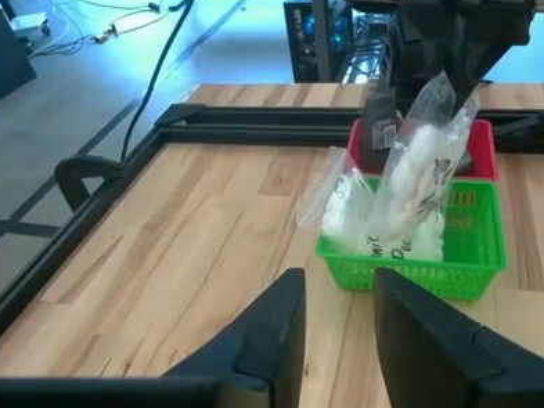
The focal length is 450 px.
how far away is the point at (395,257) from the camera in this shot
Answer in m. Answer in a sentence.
Measured from the camera, the point at (395,257) is 0.362 m away.
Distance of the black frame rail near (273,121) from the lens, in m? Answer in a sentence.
Seen from the camera, the black frame rail near (273,121) lies at a depth of 0.661 m.
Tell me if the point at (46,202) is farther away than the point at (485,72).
Yes
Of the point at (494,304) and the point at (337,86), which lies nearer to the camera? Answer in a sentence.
Weighing the point at (494,304) against the point at (337,86) for camera distance, the nearer is the point at (494,304).
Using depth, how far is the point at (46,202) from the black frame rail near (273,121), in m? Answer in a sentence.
In the real scene, the point at (46,202) and the black frame rail near (273,121) are separated by 1.858 m, point to point.
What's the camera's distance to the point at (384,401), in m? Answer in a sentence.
The estimated depth of the point at (384,401) from the camera is 0.327 m.
